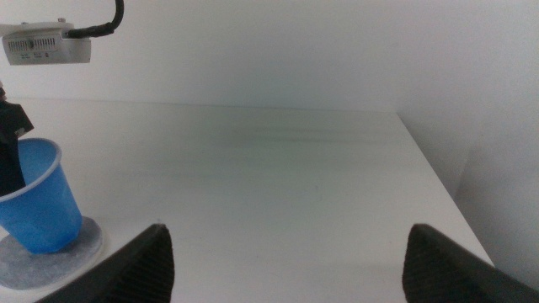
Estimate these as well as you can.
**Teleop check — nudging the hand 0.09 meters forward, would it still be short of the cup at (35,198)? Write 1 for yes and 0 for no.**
1

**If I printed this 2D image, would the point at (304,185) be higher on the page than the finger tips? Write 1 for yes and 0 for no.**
1

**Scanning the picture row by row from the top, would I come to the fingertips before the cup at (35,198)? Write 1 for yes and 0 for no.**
0

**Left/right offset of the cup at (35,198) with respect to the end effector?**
left 0.189 meters

